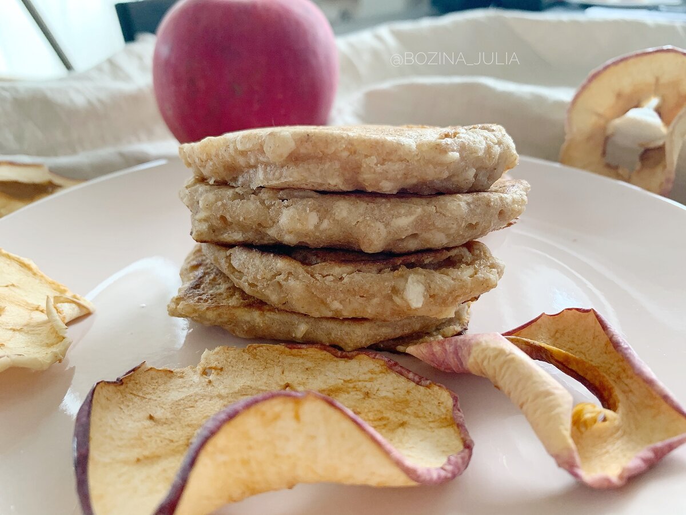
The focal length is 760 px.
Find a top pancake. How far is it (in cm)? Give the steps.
Position in the image: (357, 157)
Opposite edges: (182, 157), (517, 157)
Apparent span = 517 − 182 = 335 px
Physical span ≈ 7.9 cm
Distance = focal length × physical span ÷ apparent span = 760 × 7.9 ÷ 335 = 17.9 cm
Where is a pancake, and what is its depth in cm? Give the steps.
Position in the image: (347, 216)
Opposite edges: (191, 216), (523, 210)
Apparent span = √((523 − 191)² + (216 − 210)²) = 332 px
Physical span ≈ 8.1 cm
Distance = focal length × physical span ÷ apparent span = 760 × 8.1 ÷ 332 = 18.5 cm
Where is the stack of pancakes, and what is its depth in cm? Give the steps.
Position in the image: (344, 232)
Opposite edges: (188, 257), (522, 210)
Apparent span = √((522 − 188)² + (257 − 210)²) = 337 px
Physical span ≈ 8.3 cm
Distance = focal length × physical span ÷ apparent span = 760 × 8.3 ÷ 337 = 18.7 cm
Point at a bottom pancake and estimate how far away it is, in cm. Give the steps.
Position in the image: (287, 325)
Opposite edges: (174, 296), (464, 329)
Apparent span = √((464 − 174)² + (329 − 296)²) = 292 px
Physical span ≈ 7.7 cm
Distance = focal length × physical span ÷ apparent span = 760 × 7.7 ÷ 292 = 20.0 cm
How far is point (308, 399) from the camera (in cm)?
14.8
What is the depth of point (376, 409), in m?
0.169
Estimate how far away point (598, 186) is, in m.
0.273
